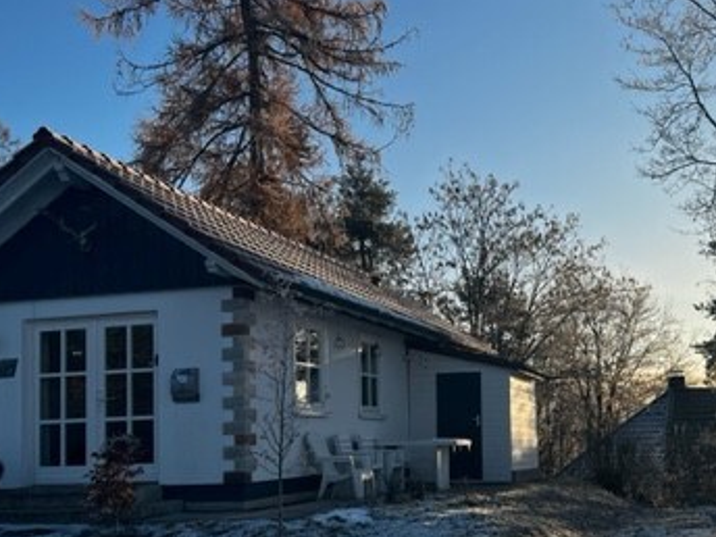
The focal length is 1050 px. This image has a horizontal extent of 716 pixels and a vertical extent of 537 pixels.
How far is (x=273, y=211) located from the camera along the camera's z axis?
27534 millimetres

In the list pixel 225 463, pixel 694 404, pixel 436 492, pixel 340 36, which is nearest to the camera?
pixel 225 463

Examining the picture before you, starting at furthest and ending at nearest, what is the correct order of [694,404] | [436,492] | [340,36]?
[694,404] > [340,36] > [436,492]

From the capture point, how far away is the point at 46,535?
12033 mm

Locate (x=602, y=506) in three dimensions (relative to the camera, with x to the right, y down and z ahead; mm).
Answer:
(3875, 3782, 16206)

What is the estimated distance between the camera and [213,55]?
28.3m

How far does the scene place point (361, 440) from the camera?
16809 millimetres

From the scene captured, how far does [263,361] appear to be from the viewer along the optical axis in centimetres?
1421

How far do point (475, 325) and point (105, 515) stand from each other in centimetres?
2869

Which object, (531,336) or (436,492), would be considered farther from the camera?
(531,336)

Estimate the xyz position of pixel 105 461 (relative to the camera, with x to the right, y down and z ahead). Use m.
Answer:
(-2.85, 2.19, 12.11)

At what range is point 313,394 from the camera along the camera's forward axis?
15.7 meters

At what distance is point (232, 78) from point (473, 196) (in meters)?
14.3

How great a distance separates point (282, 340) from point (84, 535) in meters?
4.09

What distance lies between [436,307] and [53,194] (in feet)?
85.2

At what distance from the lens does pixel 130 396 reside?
1453cm

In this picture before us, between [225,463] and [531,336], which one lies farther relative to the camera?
[531,336]

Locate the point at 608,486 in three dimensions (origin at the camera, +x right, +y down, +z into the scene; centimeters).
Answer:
(491, 426, 2003)

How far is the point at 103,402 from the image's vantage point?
576 inches

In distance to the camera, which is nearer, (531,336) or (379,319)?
(379,319)

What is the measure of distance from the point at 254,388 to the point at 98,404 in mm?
2316

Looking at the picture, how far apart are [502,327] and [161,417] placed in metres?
26.8

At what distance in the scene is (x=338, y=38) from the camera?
28131mm
